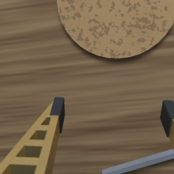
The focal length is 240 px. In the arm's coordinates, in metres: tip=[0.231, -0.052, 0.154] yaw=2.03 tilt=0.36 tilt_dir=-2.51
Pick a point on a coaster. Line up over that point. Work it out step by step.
Coaster: pixel (118, 0)
Where the gripper would land: (111, 84)
Offset right in the picture ≈ 0.003 m
Offset up in the picture ≈ 0.065 m
Picture right, in the arm's axes = (cos(yaw), sin(yaw)) = (cos(2.03), sin(2.03)) = (-0.443, 0.896)
Picture up, in the arm's axes = (-sin(yaw), cos(yaw)) = (-0.896, -0.443)
Move = offset right · picture right + offset up · picture up = 0.003 · (-0.443, 0.896) + 0.065 · (-0.896, -0.443) = (-0.060, -0.026) m
New position = tip + move = (0.231, -0.052) + (-0.060, -0.026) = (0.171, -0.078) m
Distance to move = √((-0.060)² + (-0.026)²) = 0.065 m
Lined up to begin with (within 0.02 m)? 0.065 ≥ 0.02, so no
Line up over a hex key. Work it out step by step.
Hex key: pixel (141, 162)
Where the gripper would land: (111, 84)
Offset right in the picture ≈ 0.024 m
Offset up in the picture ≈ -0.061 m
Picture right, in the arm's axes = (cos(yaw), sin(yaw)) = (cos(2.03), sin(2.03)) = (-0.443, 0.896)
Picture up, in the arm's axes = (-sin(yaw), cos(yaw)) = (-0.896, -0.443)
Move = offset right · picture right + offset up · picture up = 0.024 · (-0.443, 0.896) + (-0.061) · (-0.896, -0.443) = (0.044, 0.049) m
New position = tip + move = (0.231, -0.052) + (0.044, 0.049) = (0.275, -0.003) m
Distance to move = √(0.044² + 0.049²) = 0.066 m
Lined up to begin with (within 0.02 m)? 0.066 ≥ 0.02, so no
